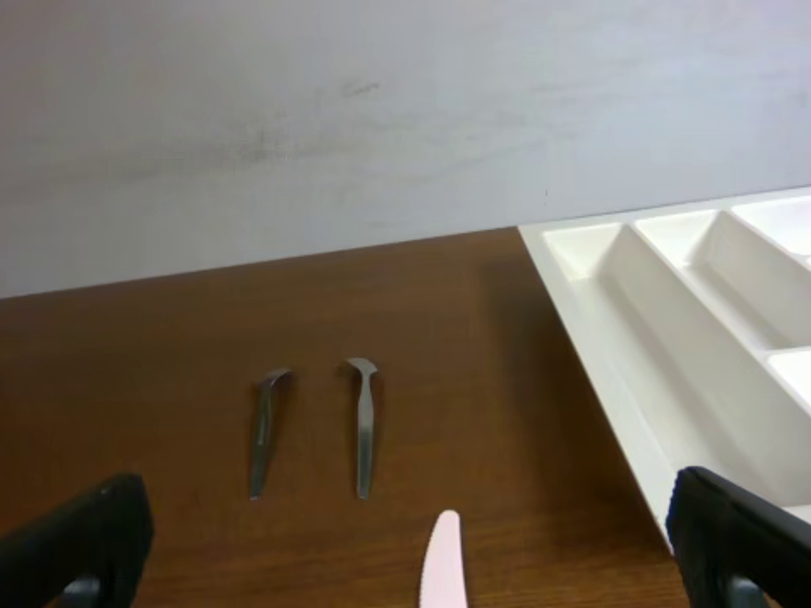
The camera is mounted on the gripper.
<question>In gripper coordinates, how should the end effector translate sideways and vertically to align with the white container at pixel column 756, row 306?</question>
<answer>0.258 m to the right, 0.109 m down.</answer>
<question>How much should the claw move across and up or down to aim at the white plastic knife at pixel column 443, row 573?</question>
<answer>0.015 m to the right, 0.162 m down.</answer>
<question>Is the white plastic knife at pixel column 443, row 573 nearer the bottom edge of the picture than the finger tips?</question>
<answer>Yes.</answer>
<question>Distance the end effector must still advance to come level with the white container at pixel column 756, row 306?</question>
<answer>0.299 m.</answer>
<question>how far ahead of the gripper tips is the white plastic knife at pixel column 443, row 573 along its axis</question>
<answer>0.111 m.</answer>
